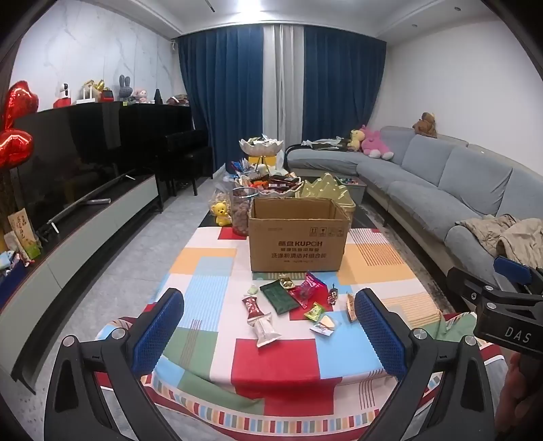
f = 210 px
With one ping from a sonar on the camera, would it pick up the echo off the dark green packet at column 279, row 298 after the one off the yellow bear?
No
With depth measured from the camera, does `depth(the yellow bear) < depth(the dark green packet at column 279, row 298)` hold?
No
